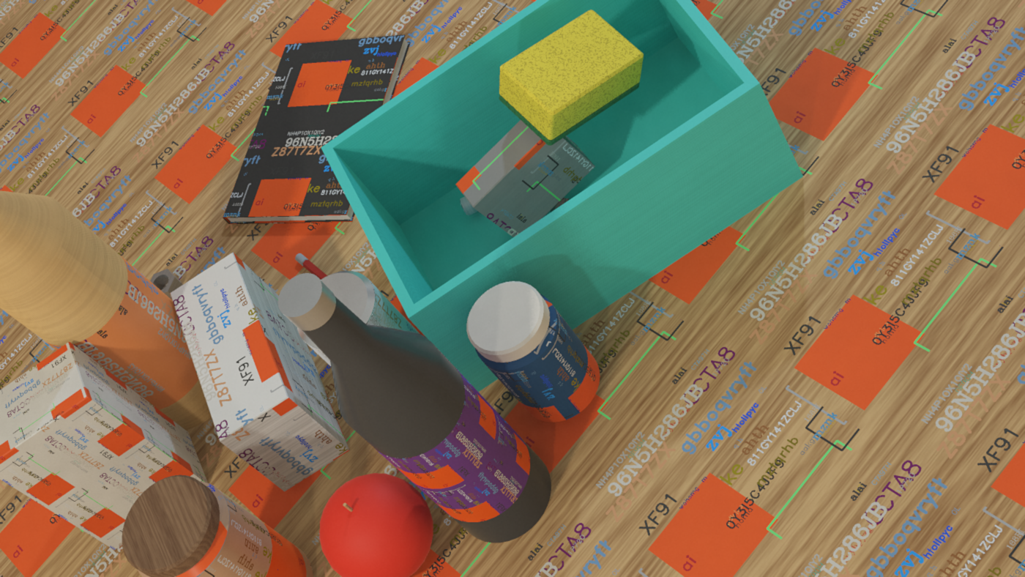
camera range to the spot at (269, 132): 146.0cm
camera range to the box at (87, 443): 119.9cm
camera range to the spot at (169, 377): 127.7cm
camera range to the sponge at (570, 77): 118.1cm
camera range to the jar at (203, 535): 108.3cm
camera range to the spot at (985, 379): 106.3cm
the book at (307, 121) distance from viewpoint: 144.7cm
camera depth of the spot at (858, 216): 116.9cm
